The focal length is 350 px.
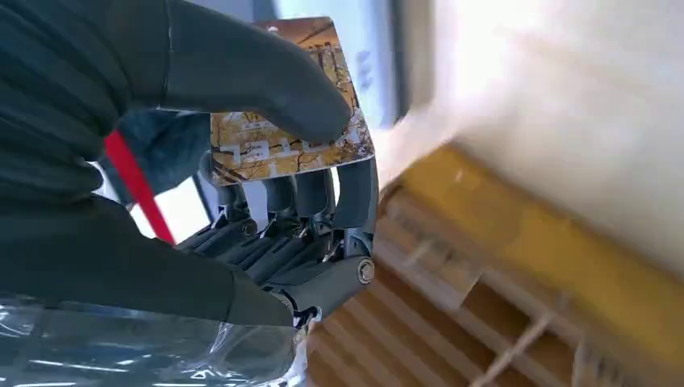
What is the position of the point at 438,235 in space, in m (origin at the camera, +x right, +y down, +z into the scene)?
(0.053, 0.022, 0.194)

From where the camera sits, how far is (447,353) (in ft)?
0.698

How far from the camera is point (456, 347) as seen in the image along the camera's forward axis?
0.682 feet

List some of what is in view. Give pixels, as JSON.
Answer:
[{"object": "card", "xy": [262, 151]}]

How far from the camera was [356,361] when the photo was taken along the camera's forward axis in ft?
0.843

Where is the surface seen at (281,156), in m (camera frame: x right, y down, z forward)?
(-0.021, -0.014, 0.121)

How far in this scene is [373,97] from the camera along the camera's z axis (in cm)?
23.3

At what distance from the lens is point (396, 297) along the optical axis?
0.226 metres

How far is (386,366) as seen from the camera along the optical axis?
24.5cm

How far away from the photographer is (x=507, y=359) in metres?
0.189

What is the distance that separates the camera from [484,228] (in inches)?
7.72
